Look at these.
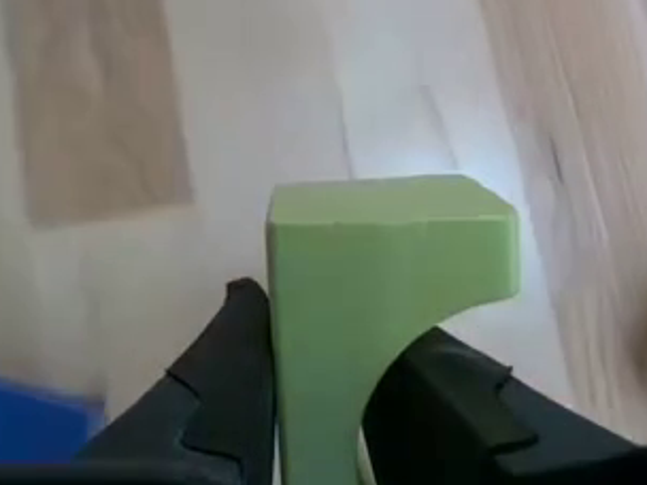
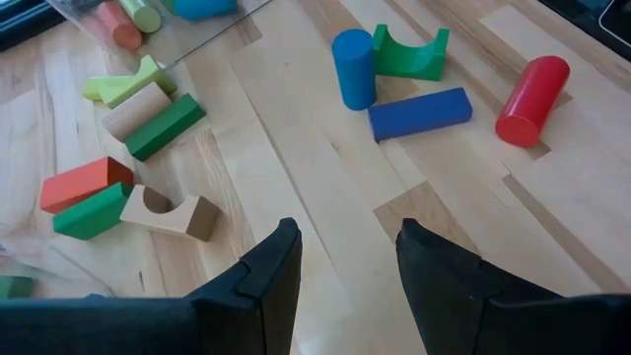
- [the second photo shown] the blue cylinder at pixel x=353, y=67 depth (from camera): 22.8 cm
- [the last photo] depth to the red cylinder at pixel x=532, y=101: 21.6 cm
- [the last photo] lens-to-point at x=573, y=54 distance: 25.6 cm
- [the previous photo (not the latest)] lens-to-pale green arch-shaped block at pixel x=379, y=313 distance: 8.1 cm
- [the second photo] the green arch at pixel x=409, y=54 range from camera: 27.6 cm
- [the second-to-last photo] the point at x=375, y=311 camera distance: 8.1 cm
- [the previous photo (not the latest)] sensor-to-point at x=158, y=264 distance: 18.3 cm
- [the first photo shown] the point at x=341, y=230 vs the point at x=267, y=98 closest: The point at x=341, y=230
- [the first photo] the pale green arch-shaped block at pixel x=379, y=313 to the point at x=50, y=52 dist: 14.7 cm
